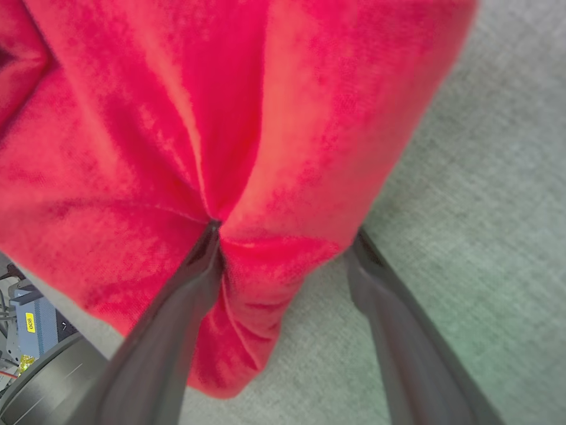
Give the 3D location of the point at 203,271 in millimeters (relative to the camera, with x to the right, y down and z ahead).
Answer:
(-23, 17, 81)

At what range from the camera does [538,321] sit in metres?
0.07

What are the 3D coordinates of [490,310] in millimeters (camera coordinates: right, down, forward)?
(52, 24, 71)

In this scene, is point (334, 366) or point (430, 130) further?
point (334, 366)

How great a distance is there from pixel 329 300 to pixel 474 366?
42mm

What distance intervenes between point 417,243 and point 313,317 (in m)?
0.04

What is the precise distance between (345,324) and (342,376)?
0.062 feet

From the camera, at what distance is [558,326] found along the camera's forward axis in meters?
0.07

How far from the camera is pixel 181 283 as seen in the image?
7.7cm

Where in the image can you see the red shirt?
(199, 118)

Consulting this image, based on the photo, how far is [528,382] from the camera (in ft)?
0.24

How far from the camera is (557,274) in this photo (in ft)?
0.21

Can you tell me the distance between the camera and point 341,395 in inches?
3.64

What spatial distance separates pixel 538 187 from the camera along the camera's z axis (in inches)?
2.41

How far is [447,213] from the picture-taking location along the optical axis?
6.8 centimetres

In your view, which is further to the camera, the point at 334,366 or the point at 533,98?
the point at 334,366
